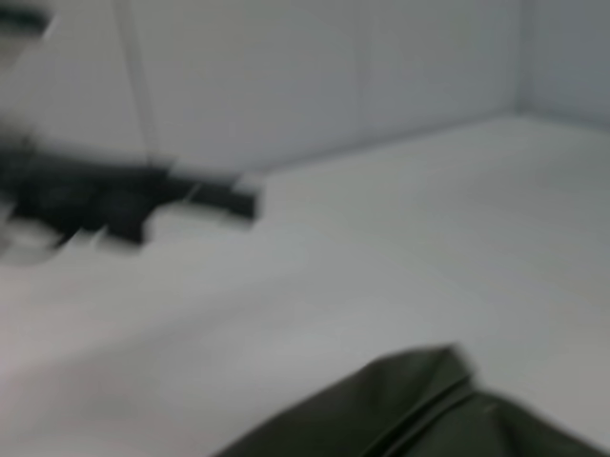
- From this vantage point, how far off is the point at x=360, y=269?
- About 57.7cm.
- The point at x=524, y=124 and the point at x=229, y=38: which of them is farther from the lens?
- The point at x=524, y=124.
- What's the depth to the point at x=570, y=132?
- About 99.7cm.
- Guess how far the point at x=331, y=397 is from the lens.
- About 39.0cm.
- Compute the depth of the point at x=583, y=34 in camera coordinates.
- About 106.8cm.
